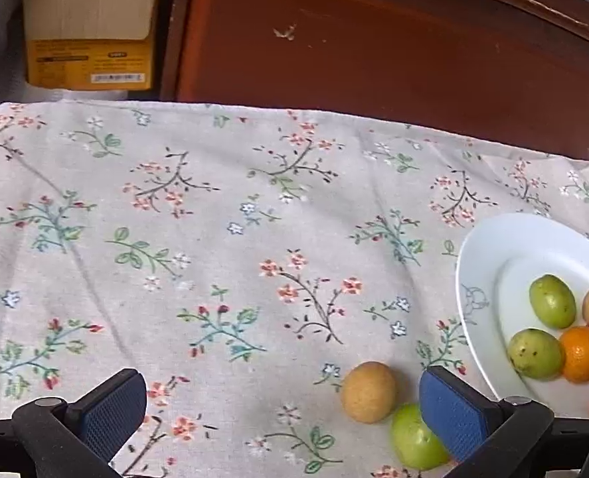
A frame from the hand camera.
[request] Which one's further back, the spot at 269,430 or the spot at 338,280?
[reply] spot at 338,280
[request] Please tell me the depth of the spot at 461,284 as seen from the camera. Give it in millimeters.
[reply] 272
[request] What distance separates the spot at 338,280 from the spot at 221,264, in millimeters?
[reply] 65
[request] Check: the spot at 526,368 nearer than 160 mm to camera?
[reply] No
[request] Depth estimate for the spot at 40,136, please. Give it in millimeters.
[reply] 281
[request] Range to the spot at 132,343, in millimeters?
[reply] 215
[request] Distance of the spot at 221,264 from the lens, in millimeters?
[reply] 260
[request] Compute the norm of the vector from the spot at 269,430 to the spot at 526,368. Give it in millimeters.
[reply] 141
